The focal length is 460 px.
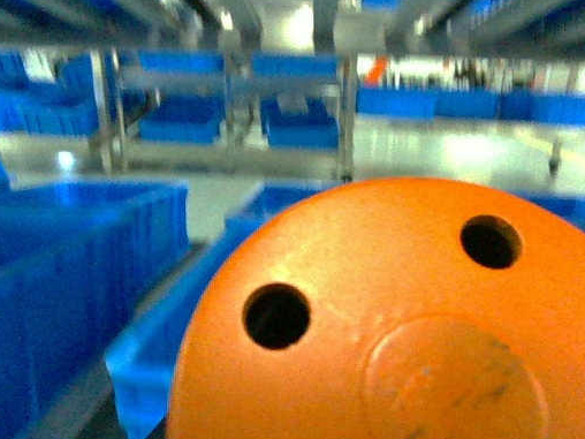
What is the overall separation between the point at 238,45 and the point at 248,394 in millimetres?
1161

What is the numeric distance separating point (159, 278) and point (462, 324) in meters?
0.881

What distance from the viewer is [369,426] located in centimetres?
6.1

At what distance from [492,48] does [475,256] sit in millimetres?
1177

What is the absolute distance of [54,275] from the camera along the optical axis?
473mm

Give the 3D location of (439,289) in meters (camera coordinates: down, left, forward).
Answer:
(0.011, -0.023, 0.072)

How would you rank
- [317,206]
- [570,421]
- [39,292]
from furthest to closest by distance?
[39,292] → [317,206] → [570,421]

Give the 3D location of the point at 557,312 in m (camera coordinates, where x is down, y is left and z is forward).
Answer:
(0.014, -0.040, 0.068)

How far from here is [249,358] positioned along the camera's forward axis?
6.8cm

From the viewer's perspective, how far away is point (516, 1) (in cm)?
80.8

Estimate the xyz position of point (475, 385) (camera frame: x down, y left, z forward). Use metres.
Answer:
(0.023, -0.025, 0.063)

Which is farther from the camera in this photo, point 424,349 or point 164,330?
point 164,330

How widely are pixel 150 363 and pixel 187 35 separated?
1022 mm

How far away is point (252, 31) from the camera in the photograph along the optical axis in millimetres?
1098

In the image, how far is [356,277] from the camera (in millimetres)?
74

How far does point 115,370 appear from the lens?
0.242m

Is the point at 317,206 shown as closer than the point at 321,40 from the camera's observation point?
Yes

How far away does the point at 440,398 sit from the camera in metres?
0.063

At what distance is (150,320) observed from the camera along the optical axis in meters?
0.307

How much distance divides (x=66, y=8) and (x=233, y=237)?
66.1cm

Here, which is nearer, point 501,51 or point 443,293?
point 443,293

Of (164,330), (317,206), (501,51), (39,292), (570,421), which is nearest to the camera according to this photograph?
(570,421)
